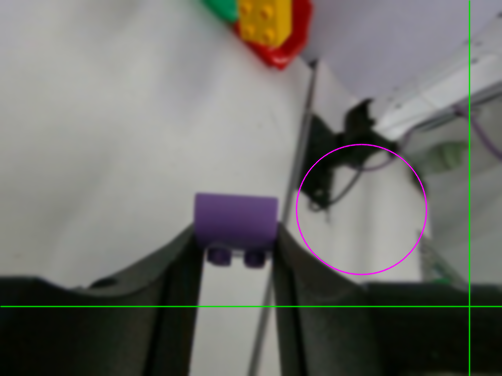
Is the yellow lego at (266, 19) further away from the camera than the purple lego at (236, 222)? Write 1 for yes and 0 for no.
1
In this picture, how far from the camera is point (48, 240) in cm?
Roughly 27.3 cm
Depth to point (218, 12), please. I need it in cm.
Roughly 51.8 cm
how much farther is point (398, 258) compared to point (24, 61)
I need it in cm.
Roughly 44.6 cm
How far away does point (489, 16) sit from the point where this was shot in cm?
Roughly 59.5 cm
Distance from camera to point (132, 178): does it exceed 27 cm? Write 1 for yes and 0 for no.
1
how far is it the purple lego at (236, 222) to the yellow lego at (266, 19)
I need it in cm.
Roughly 14.2 cm
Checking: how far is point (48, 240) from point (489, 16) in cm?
Roughly 81.9 cm
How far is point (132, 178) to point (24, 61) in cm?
Roughly 15.4 cm
